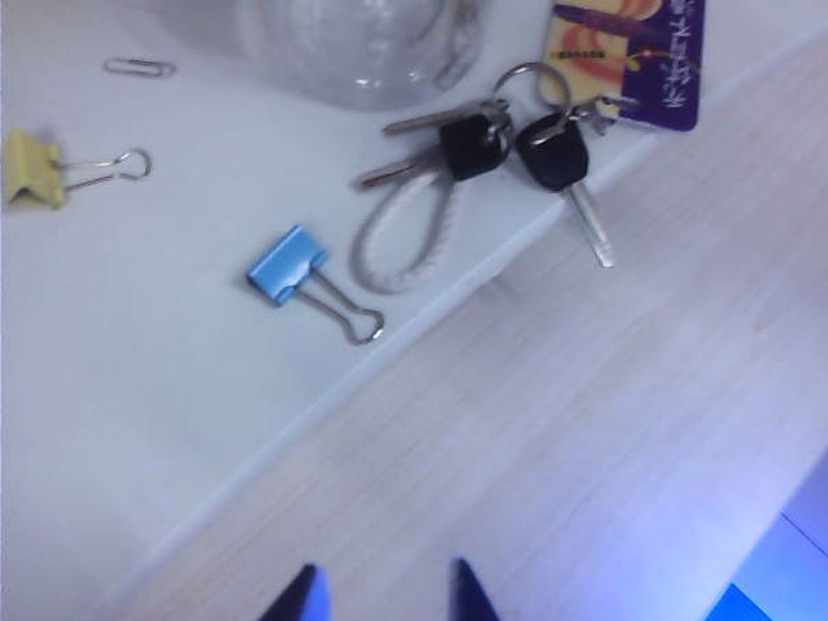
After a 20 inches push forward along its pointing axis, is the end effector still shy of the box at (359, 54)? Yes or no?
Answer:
No.
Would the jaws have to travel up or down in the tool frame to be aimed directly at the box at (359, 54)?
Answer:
Up.
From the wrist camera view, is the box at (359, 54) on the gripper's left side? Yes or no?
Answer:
Yes.
